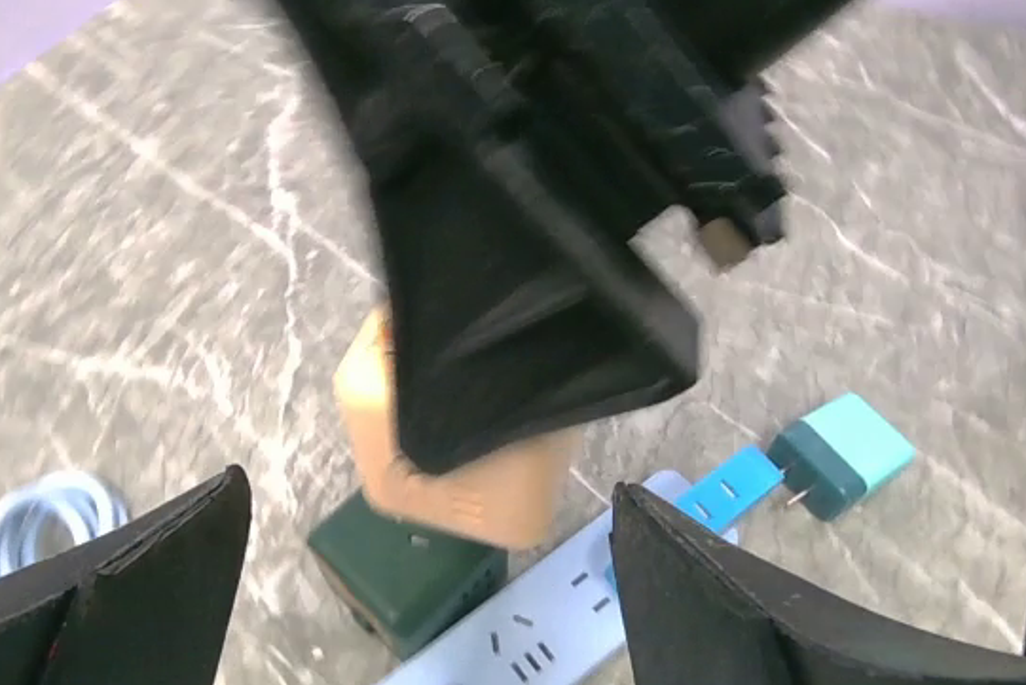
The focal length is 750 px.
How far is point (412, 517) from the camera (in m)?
0.215
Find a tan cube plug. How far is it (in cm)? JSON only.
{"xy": [501, 498], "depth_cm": 20.3}
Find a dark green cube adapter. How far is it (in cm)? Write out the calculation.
Pixel: (408, 581)
Opposite edges: (353, 496), (459, 618)
Size in the image = √((459 − 353)² + (618 − 496)²) = 162 px
True size ≈ 6.1 cm
Distance from the camera = focal length × true size / size in the image = 750 × 6.1 / 162 = 28.2 cm
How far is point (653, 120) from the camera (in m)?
0.115
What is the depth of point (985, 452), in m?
0.344
